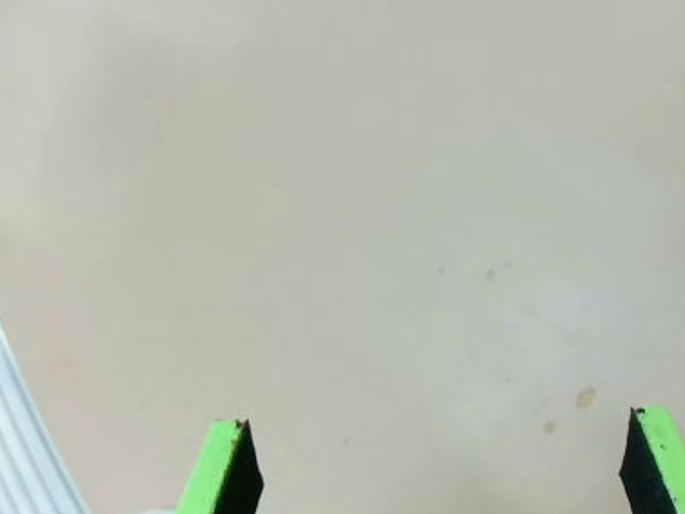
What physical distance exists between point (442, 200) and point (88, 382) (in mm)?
265

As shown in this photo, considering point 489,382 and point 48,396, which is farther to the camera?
point 48,396

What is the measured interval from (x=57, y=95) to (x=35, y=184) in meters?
0.08

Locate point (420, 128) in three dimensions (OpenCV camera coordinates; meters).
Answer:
(0.043, -0.073, 0.367)

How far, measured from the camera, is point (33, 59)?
0.54 m

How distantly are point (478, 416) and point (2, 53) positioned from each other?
0.55 metres

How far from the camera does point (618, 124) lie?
1.052ft

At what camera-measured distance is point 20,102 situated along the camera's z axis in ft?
1.74

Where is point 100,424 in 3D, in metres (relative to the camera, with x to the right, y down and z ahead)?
(-0.162, 0.110, 0.412)

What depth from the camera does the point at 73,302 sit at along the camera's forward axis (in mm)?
446

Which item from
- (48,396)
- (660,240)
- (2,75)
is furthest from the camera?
(2,75)

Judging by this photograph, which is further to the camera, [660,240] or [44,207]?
[44,207]

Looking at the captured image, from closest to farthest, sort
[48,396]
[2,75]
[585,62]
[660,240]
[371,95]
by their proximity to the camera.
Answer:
[660,240] → [585,62] → [371,95] → [48,396] → [2,75]

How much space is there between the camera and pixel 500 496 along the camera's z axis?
0.992 ft

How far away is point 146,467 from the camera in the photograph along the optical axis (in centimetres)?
38.9

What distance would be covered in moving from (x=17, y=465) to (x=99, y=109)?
40.7cm

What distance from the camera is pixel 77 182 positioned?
0.47 m

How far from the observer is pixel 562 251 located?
1.044ft

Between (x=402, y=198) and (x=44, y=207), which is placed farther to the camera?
(x=44, y=207)

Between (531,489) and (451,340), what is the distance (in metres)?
0.09

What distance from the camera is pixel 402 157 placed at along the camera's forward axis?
366 millimetres

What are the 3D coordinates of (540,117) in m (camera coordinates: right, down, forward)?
(0.106, -0.076, 0.340)

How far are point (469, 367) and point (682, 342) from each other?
0.11 meters
